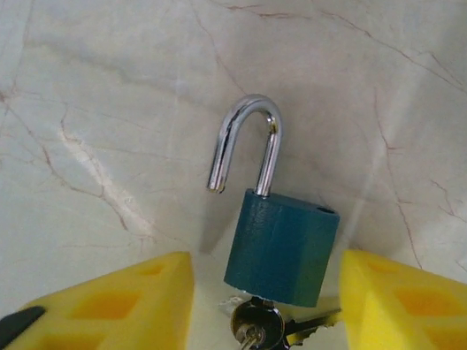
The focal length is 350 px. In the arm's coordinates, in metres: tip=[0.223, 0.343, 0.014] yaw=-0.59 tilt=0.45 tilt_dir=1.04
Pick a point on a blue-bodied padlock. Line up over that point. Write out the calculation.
Blue-bodied padlock: at (285, 234)
Going straight down, the gripper lands at: (265, 270)
Offset right in the picture ≈ 0.005 m
Offset up in the picture ≈ 0.012 m
Picture right, in the arm's axes = (cos(yaw), sin(yaw)) = (cos(-0.59), sin(-0.59)) = (0.831, -0.556)
Picture up, in the arm's axes = (-sin(yaw), cos(yaw)) = (0.556, 0.831)
Move = offset right × picture right + offset up × picture up = 0.005 × (0.831, -0.556) + 0.012 × (0.556, 0.831) = (0.011, 0.007) m
Goal = tip + move = (0.223, 0.343) + (0.011, 0.007) = (0.234, 0.350) m
Length of the move = √(0.011² + 0.007²) = 0.013 m
Already lined up (within 0.02 m)? 0.013 < 0.02, so yes
